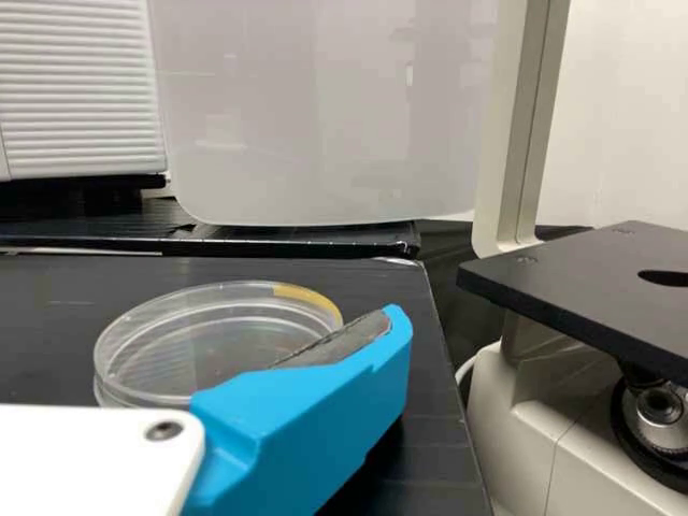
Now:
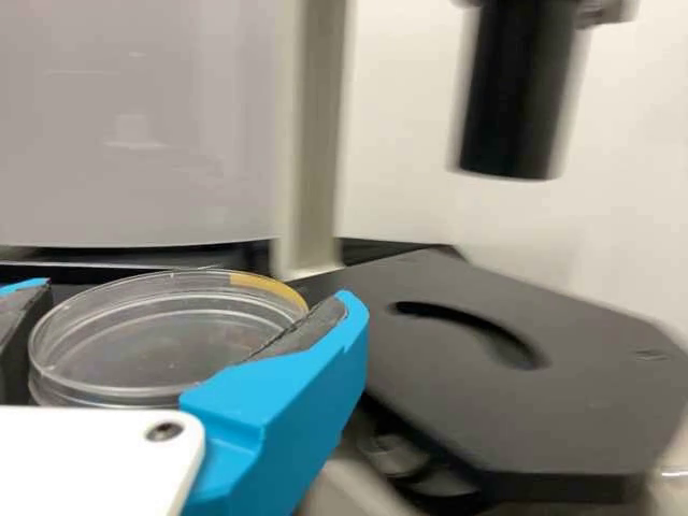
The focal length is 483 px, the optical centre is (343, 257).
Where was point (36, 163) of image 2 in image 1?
[240, 149]
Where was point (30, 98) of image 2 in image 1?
[238, 87]
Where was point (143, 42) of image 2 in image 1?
[337, 27]
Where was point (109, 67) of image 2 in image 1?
[306, 54]
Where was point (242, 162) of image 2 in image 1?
[420, 141]
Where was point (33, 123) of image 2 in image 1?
[240, 111]
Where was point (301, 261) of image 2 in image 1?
[500, 235]
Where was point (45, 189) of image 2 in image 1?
[247, 173]
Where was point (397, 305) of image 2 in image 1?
[641, 275]
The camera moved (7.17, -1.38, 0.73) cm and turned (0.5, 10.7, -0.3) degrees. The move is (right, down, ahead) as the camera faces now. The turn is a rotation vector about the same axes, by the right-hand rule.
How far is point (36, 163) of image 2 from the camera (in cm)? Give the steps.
Match in image 1: (240, 149)
Lens distortion: small
Corrected for the turn = (240, 149) rotated by (-0.5, -10.7, 0.3) degrees = (142, 146)
Parallax in x = 142 - 36 = 106 px
Pixels from centre = 142 - 343 = -201 px
Depth = (focal length * move right - pixels from centre * move ahead) / parallax = (483 * 7.17 - (-201) * 0.73) / 106 = (3463.11 - (-146.73)) / 106 = 3609.84 / 106 = 34.1 cm
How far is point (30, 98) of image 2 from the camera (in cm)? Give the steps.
Match in image 1: (238, 87)
Lens distortion: small
Corrected for the turn = (238, 87) rotated by (-0.5, -10.7, 0.3) degrees = (140, 81)
Parallax in x = 140 - 30 = 110 px
Pixels from centre = 140 - 343 = -203 px
Depth = (focal length * move right - pixels from centre * move ahead) / parallax = (483 * 7.17 - (-203) * 0.73) / 110 = (3463.11 - (-148.19)) / 110 = 3611.3 / 110 = 32.8 cm
